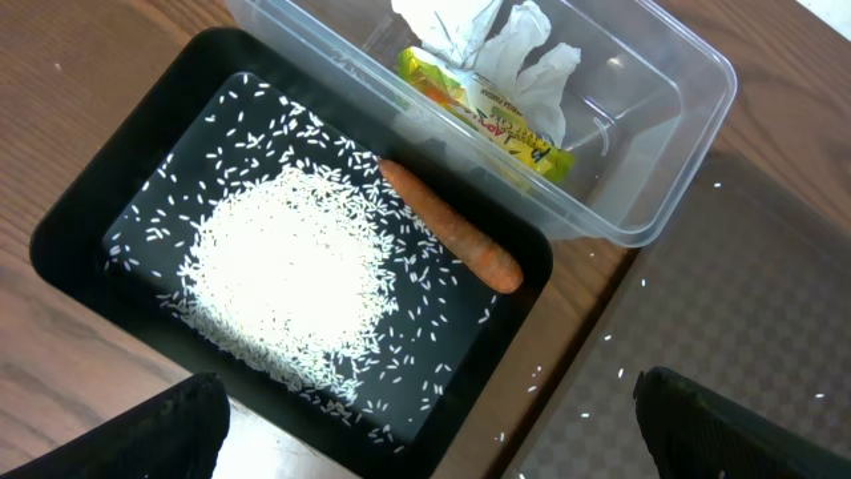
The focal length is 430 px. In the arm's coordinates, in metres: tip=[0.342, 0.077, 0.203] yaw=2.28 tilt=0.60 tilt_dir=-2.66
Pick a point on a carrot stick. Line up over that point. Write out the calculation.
Carrot stick: at (476, 250)
Spot straight below the gripper: (379, 326)
Offset right in the picture ≈ 0.063 m
Offset up in the picture ≈ 0.052 m
Picture right, in the arm's axes = (cos(yaw), sin(yaw)) = (cos(2.28), sin(2.28)) = (-0.651, 0.759)
Picture up, in the arm's axes = (-sin(yaw), cos(yaw)) = (-0.759, -0.651)
Move = offset right × picture right + offset up × picture up = 0.063 × (-0.651, 0.759) + 0.052 × (-0.759, -0.651) = (-0.080, 0.014) m
Target = tip + move = (0.342, 0.077) + (-0.080, 0.014) = (0.262, 0.091) m
Length of the move = √((-0.080)² + 0.014²) = 0.081 m
Lined up before the move (within 0.02 m)? 0.081 ≥ 0.02, so no
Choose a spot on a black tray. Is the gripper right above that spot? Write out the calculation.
Black tray: at (222, 53)
Spot straight below the gripper: (379, 326)
Offset right in the picture ≈ -0.109 m
Offset up in the picture ≈ 0.180 m
Picture right, in the arm's axes = (cos(yaw), sin(yaw)) = (cos(2.28), sin(2.28)) = (-0.651, 0.759)
Picture up, in the arm's axes = (-sin(yaw), cos(yaw)) = (-0.759, -0.651)
Move = offset right × picture right + offset up × picture up = -0.109 × (-0.651, 0.759) + 0.180 × (-0.759, -0.651) = (-0.066, -0.200) m
Target = tip + move = (0.342, 0.077) + (-0.066, -0.200) = (0.276, -0.123) m
Length of the move = √((-0.066)² + (-0.200)²) = 0.211 m
Lined up (within 0.02 m)? 0.211 ≥ 0.02, so no
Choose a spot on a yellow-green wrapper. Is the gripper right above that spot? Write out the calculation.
Yellow-green wrapper: at (456, 88)
Spot straight below the gripper: (379, 326)
Offset right in the picture ≈ 0.042 m
Offset up in the picture ≈ 0.150 m
Picture right, in the arm's axes = (cos(yaw), sin(yaw)) = (cos(2.28), sin(2.28)) = (-0.651, 0.759)
Picture up, in the arm's axes = (-sin(yaw), cos(yaw)) = (-0.759, -0.651)
Move = offset right × picture right + offset up × picture up = 0.042 × (-0.651, 0.759) + 0.150 × (-0.759, -0.651) = (-0.141, -0.066) m
Target = tip + move = (0.342, 0.077) + (-0.141, -0.066) = (0.201, 0.011) m
Length of the move = √((-0.141)² + (-0.066)²) = 0.156 m
Lined up (within 0.02 m)? 0.156 ≥ 0.02, so no
